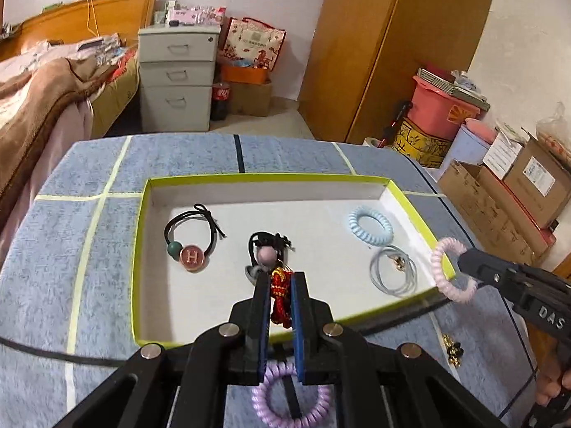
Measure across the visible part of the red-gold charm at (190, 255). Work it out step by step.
Real size ≈ 2.1 cm
Edge pixels: (184, 247), (200, 268)
Apparent size = √((200 − 184)² + (268 − 247)²) = 26 px
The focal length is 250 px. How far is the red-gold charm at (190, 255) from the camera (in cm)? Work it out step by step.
Depth = focal length × real size / apparent size = 250 × 2.1 / 26 = 20.2 cm
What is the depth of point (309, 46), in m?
1.425
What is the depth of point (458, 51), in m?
0.771
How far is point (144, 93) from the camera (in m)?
1.030
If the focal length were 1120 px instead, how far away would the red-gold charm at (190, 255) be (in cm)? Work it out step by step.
Depth = focal length × real size / apparent size = 1120 × 2.1 / 26 = 90.5 cm
